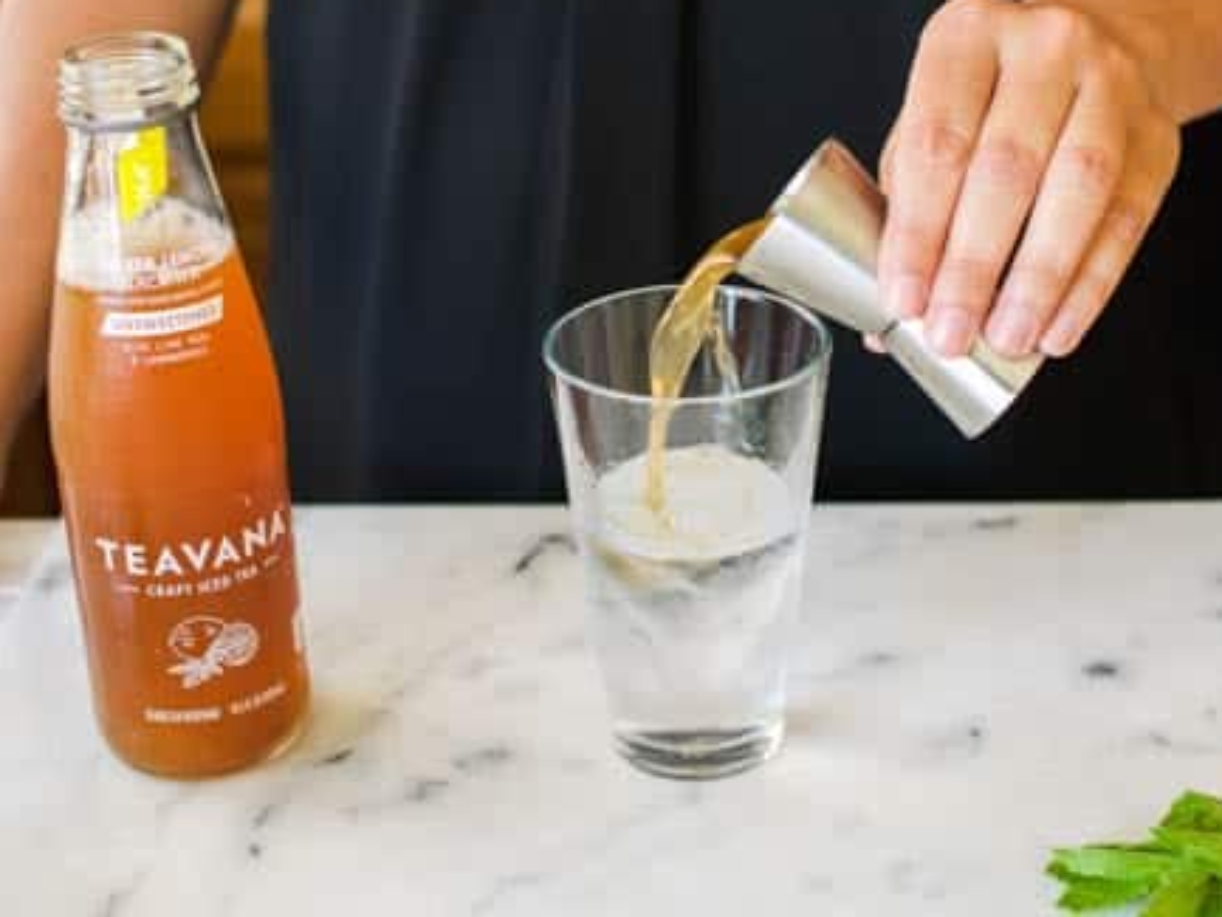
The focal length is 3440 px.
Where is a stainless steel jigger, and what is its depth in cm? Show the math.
Location: (850, 294)
Edge pixels: (783, 193), (994, 418)
Size in pixels = √((994 − 783)² + (418 − 193)²) = 308 px
True size ≈ 8.6 cm
Distance = focal length × true size ÷ size in pixels = 3440 × 8.6 ÷ 308 = 96.1 cm
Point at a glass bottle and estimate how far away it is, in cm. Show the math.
Location: (167, 433)
Edge pixels: (122, 38), (213, 771)
Size in pixels = √((213 − 122)² + (771 − 38)²) = 739 px
True size ≈ 20.4 cm
Distance = focal length × true size ÷ size in pixels = 3440 × 20.4 ÷ 739 = 95.0 cm
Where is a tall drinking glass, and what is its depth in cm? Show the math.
Location: (704, 526)
Edge pixels: (670, 289), (698, 774)
Size in pixels = √((698 − 670)² + (774 − 289)²) = 486 px
True size ≈ 13.7 cm
Distance = focal length × true size ÷ size in pixels = 3440 × 13.7 ÷ 486 = 97.0 cm
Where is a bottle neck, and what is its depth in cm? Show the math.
Location: (125, 83)
Edge pixels: (57, 94), (196, 71)
Size in pixels = √((196 − 57)² + (94 − 71)²) = 141 px
True size ≈ 3.8 cm
Distance = focal length × true size ÷ size in pixels = 3440 × 3.8 ÷ 141 = 92.7 cm
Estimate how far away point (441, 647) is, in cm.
105.0
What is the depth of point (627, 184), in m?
1.262
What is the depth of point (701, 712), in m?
0.981
